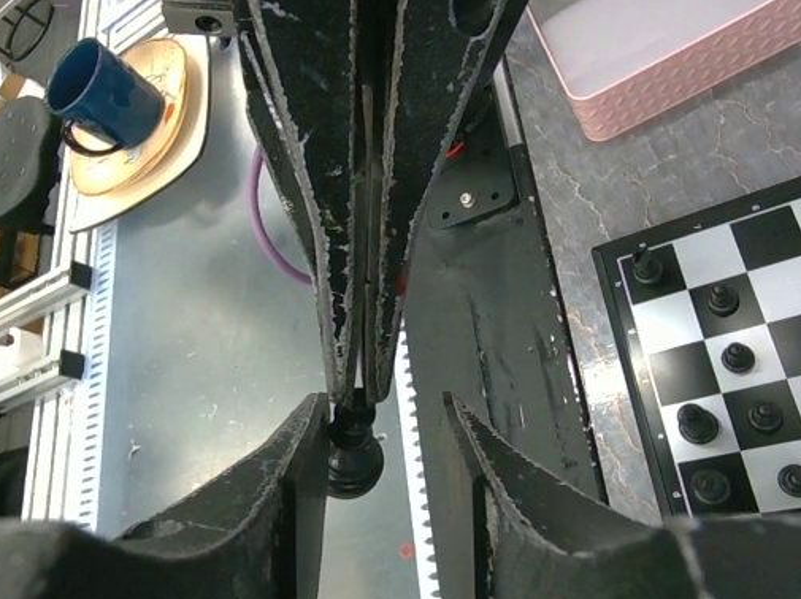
Taking the point where the gripper's fingers meet when closed as the origin, give the x, y, z location of the black pawn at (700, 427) in cm along the camera axes, x right, y up, z backward.
Answer: [16.3, -3.3, -17.3]
